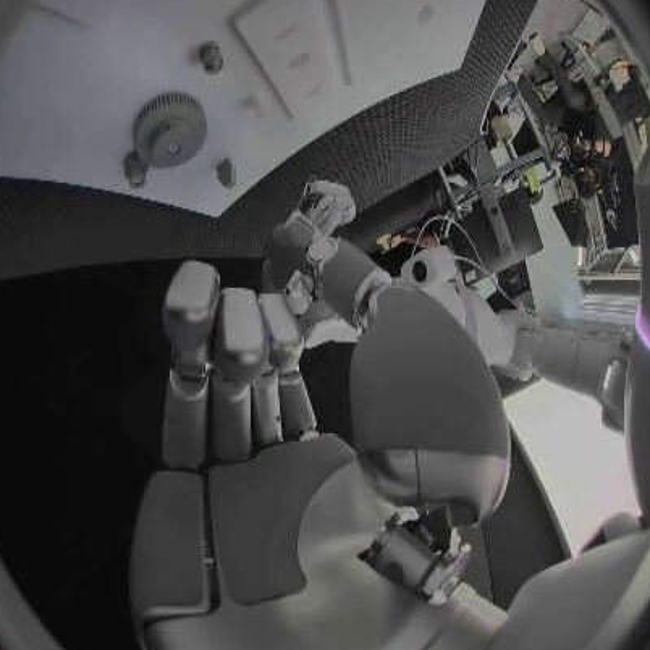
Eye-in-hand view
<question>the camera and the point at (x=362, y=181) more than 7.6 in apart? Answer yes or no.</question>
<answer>yes</answer>
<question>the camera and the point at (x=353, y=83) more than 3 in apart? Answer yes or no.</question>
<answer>yes</answer>
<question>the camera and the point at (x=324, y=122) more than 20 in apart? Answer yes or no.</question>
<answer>no</answer>
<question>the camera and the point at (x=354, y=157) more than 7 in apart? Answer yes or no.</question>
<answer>yes</answer>
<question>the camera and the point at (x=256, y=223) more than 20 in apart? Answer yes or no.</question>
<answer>no</answer>
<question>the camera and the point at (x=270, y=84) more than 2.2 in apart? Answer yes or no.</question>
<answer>yes</answer>
